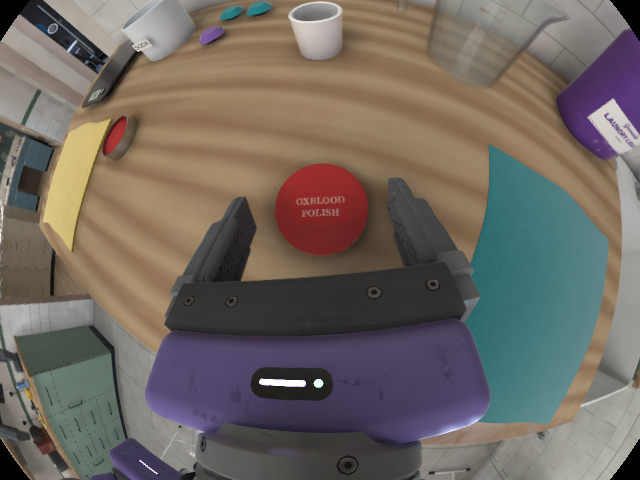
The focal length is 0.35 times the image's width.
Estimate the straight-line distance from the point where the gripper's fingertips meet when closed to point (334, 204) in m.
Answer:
0.02

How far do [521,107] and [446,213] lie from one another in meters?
0.20

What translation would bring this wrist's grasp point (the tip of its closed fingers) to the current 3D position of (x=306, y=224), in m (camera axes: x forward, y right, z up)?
(0.022, -0.009, -0.013)

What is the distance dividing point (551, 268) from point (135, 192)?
489 mm

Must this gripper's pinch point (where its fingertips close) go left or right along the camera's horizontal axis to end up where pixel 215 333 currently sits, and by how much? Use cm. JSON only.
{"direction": "left", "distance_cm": 3.0}

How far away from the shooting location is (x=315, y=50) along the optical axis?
0.18 meters

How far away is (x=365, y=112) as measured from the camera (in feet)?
0.61

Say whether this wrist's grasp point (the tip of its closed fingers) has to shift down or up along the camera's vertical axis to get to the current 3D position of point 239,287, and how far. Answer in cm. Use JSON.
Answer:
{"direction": "down", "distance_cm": 4.0}

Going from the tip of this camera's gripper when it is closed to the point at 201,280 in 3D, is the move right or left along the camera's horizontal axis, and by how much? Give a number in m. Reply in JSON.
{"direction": "left", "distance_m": 0.051}

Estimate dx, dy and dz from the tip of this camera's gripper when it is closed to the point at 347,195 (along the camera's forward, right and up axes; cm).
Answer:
(2.0, 2.3, 1.0)

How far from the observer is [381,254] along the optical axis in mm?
175

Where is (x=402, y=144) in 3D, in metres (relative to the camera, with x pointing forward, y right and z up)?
(0.181, 0.074, 0.085)

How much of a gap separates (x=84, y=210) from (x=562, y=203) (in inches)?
26.80

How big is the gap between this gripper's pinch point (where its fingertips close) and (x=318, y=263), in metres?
0.05

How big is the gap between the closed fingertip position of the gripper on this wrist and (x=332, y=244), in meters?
0.04

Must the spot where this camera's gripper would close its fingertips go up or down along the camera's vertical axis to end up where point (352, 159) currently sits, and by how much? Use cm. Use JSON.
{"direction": "up", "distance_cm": 4.4}

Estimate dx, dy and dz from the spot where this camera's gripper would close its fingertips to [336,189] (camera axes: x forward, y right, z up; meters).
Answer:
(0.022, 0.014, 0.015)

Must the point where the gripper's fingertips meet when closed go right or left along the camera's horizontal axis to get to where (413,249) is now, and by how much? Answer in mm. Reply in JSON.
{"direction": "right", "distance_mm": 46}

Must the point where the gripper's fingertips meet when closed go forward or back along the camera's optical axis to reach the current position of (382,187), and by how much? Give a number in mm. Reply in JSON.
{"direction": "forward", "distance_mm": 28}

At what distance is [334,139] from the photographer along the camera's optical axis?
0.617ft
